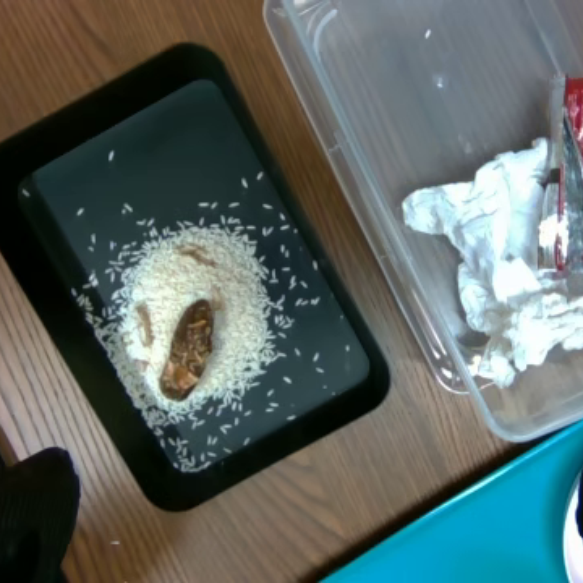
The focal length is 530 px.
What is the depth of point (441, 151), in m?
0.38
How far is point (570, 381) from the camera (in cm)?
39.1
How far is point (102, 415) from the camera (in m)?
0.36
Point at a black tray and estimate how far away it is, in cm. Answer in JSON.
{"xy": [164, 119], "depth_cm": 36.8}
